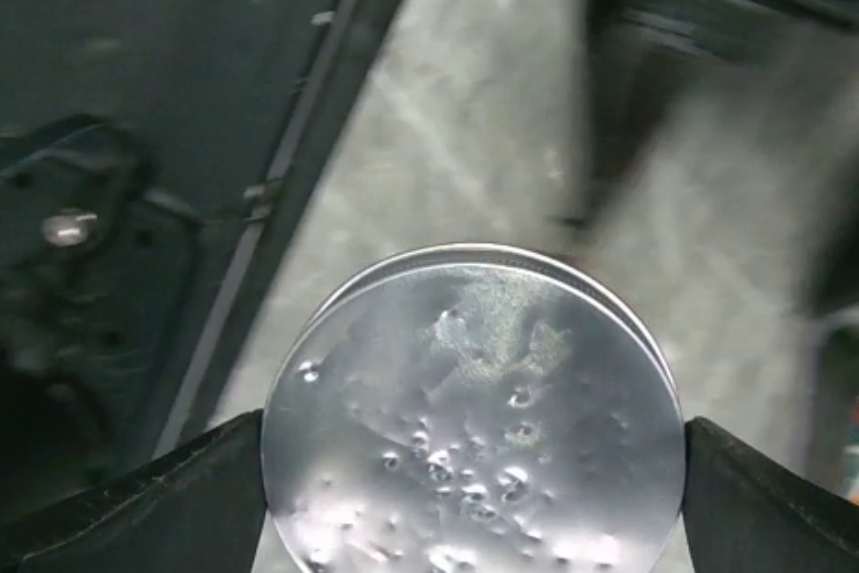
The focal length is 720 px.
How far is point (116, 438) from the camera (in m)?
0.26
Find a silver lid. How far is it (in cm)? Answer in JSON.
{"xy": [473, 420], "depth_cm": 13.5}
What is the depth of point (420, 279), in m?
0.13
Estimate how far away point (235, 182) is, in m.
0.23
